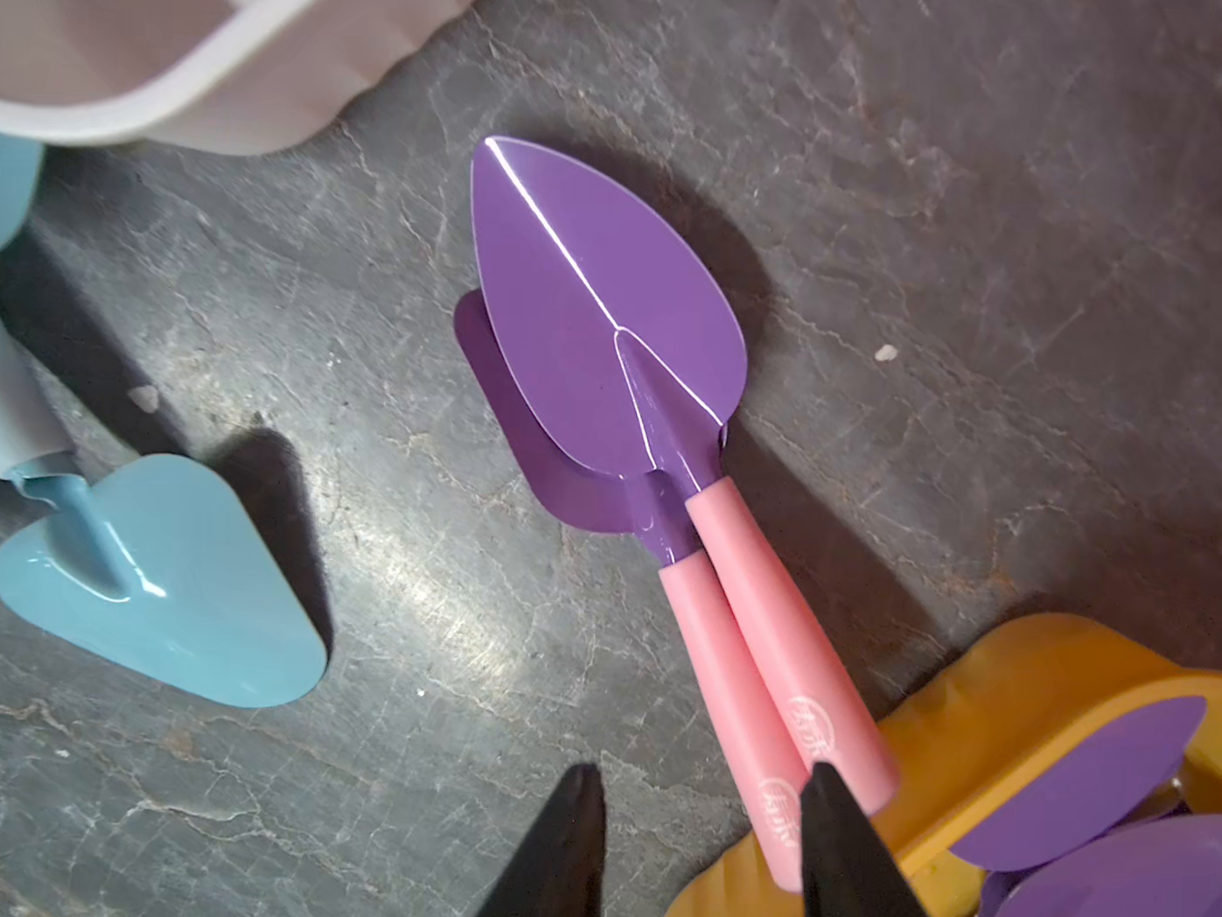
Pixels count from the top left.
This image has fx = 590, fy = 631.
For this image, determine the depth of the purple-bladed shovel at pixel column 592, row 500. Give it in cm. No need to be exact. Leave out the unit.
20
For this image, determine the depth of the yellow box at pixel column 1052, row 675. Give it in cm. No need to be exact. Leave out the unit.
18
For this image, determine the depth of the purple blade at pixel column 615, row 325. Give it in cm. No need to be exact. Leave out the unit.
19
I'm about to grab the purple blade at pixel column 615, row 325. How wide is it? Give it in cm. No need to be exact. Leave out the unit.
7
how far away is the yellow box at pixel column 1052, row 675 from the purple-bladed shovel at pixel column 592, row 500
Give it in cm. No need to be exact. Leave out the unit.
16
